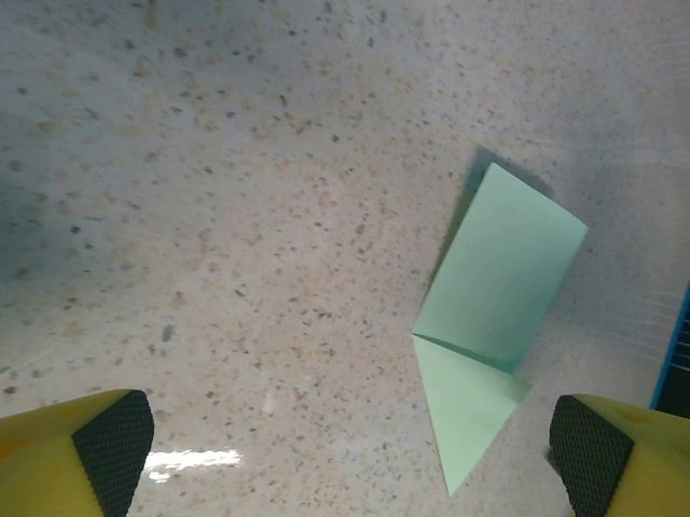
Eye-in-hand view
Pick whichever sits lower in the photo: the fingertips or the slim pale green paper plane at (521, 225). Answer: The fingertips.
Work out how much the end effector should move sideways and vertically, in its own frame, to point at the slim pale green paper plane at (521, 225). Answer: 105 mm to the right, 27 mm down.
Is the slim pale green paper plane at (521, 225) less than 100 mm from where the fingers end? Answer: No.
